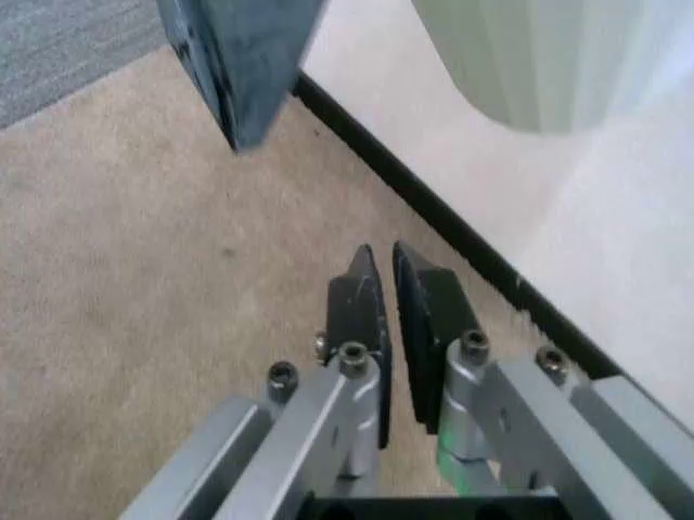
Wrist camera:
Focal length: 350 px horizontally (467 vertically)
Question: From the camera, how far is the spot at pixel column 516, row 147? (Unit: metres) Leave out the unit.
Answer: 0.540

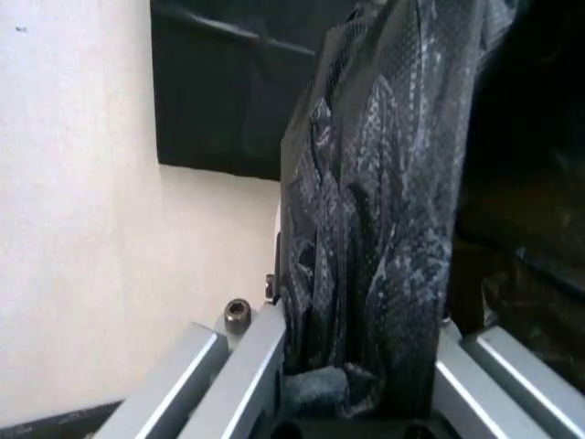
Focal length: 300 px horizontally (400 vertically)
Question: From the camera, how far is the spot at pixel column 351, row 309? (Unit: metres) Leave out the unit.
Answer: 0.073

